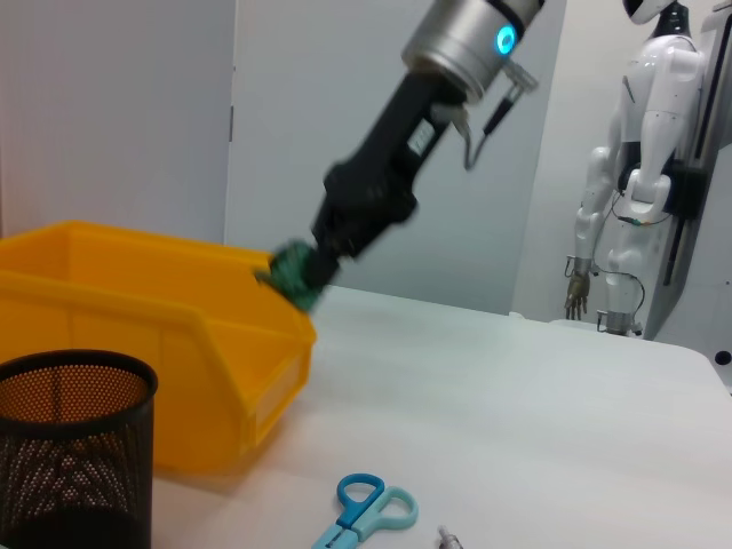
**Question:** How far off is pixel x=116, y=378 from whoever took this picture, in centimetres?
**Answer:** About 37.6cm from the camera.

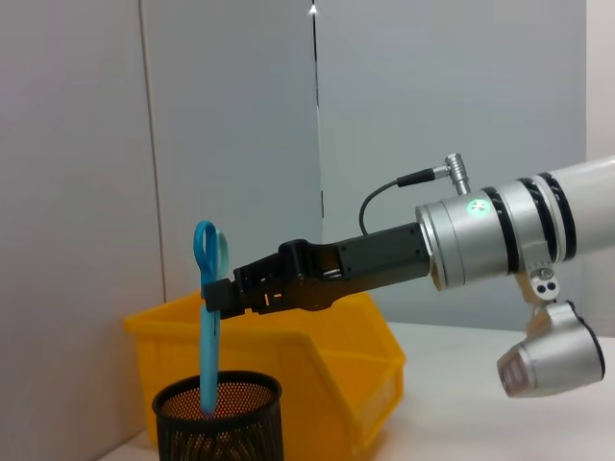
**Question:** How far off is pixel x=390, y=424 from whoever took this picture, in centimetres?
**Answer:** About 55.5cm from the camera.

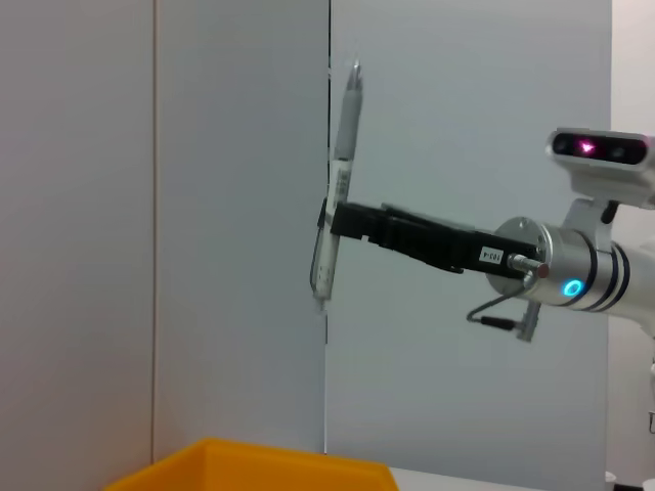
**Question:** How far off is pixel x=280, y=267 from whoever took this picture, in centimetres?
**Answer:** About 78.6cm from the camera.

